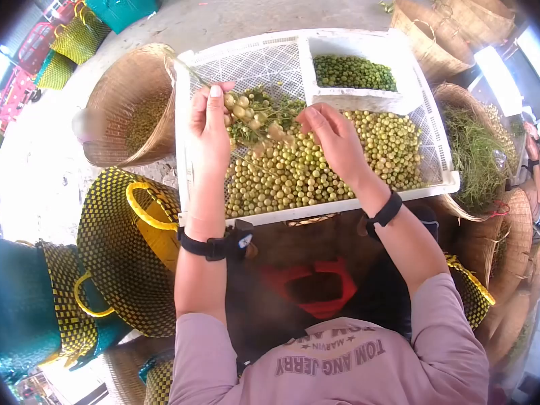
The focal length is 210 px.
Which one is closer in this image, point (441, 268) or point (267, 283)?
point (441, 268)

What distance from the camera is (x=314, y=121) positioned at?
256 mm

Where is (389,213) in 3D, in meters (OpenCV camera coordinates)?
(0.167, 0.014, 0.255)

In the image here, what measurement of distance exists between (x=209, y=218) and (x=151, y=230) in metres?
0.961

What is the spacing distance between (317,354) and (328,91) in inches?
20.44

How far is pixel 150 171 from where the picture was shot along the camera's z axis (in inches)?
42.84

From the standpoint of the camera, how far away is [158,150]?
2.367ft

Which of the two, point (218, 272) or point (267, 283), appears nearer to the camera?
point (218, 272)

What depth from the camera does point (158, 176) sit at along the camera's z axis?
1101 mm

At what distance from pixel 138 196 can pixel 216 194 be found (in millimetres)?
930

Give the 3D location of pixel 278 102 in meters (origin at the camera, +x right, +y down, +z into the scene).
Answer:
(0.023, -0.291, 0.553)

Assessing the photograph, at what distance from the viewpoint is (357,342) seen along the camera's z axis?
22.4 centimetres

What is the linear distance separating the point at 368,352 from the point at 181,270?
0.956 ft

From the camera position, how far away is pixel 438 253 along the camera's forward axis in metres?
0.238

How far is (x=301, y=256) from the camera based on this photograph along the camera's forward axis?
2.894ft

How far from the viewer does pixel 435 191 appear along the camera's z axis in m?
0.456

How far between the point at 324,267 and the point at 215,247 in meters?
0.650

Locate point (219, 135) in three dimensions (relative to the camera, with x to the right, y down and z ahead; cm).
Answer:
(-6.0, -8.1, 23.3)

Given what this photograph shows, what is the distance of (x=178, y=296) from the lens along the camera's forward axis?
284mm

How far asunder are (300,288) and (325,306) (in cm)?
22.5
